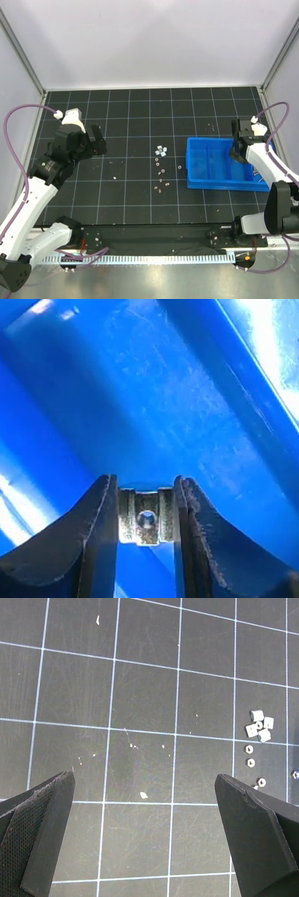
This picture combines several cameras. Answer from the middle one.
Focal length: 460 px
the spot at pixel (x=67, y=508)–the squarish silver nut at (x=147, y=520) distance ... 8.1 centimetres
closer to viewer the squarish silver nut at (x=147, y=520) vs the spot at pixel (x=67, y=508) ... the squarish silver nut at (x=147, y=520)
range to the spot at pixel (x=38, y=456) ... 20.7 centimetres
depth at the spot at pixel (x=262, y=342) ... 19.4 centimetres
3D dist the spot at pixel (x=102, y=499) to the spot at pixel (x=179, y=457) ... 9.4 centimetres
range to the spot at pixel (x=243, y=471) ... 21.1 centimetres
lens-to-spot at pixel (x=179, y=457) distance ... 20.8 centimetres
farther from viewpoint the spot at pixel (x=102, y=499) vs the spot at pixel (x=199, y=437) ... the spot at pixel (x=199, y=437)
